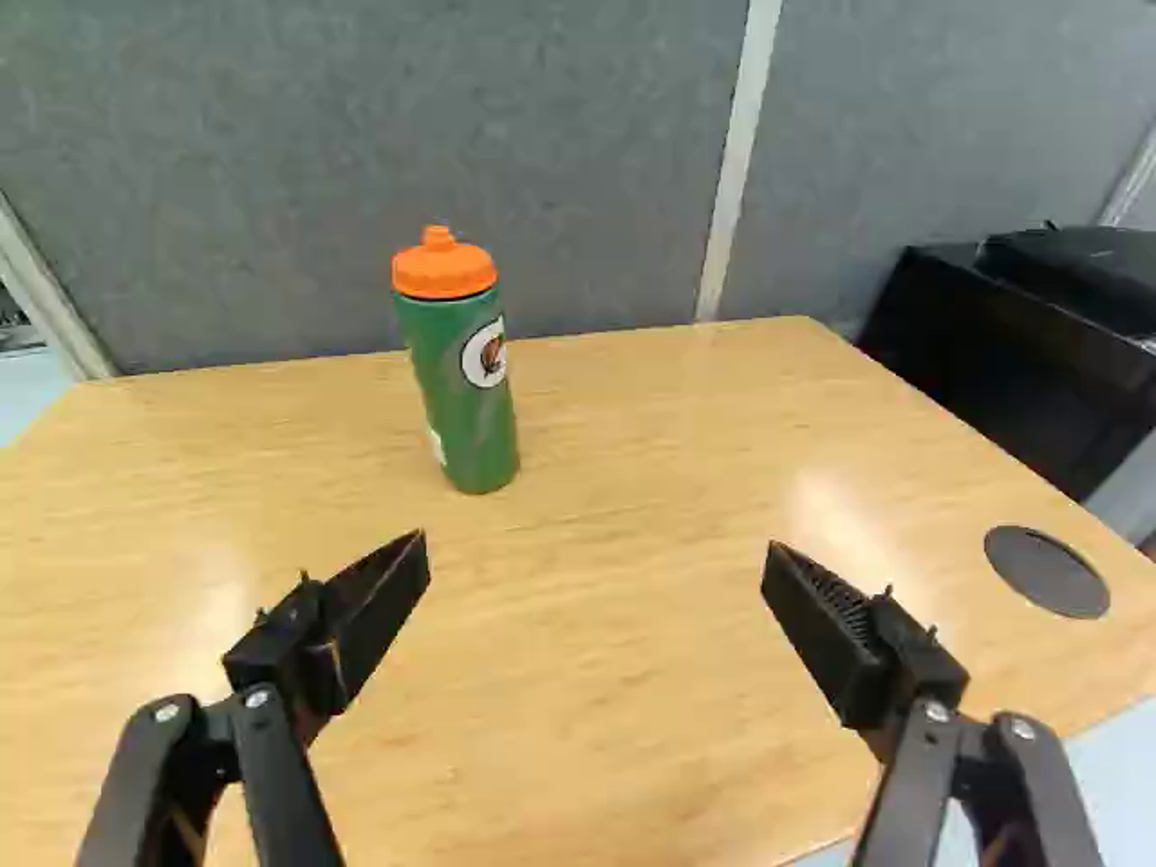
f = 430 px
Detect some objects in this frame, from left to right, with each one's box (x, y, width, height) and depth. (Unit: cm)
green water bottle: [392, 226, 126, 267], 28.9 cm
black box: [858, 228, 298, 272], 54.5 cm

